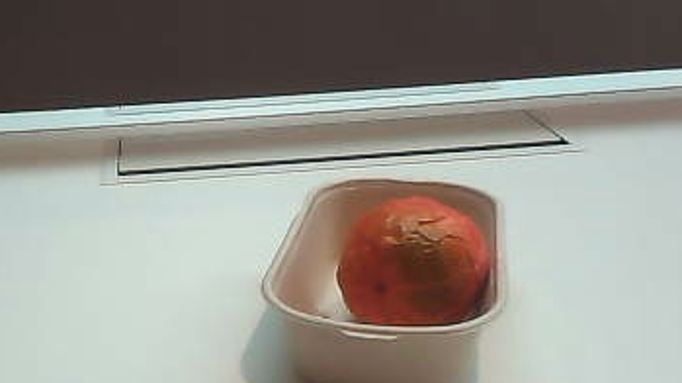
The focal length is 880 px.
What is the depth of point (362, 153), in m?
0.729
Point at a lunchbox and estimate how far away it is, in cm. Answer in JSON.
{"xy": [385, 348], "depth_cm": 38.4}
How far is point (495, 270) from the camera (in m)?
0.429
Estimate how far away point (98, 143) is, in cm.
78.5
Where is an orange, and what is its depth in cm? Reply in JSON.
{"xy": [415, 260], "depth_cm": 42.0}
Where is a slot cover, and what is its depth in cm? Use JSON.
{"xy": [337, 143], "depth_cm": 75.8}
